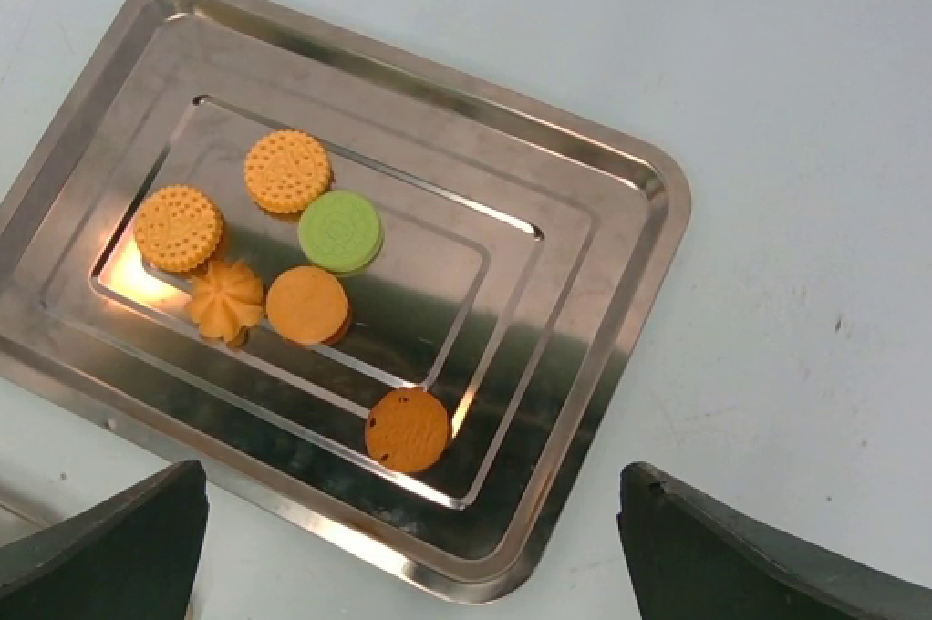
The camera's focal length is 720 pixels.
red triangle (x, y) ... No red triangle in view
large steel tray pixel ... (424, 79)
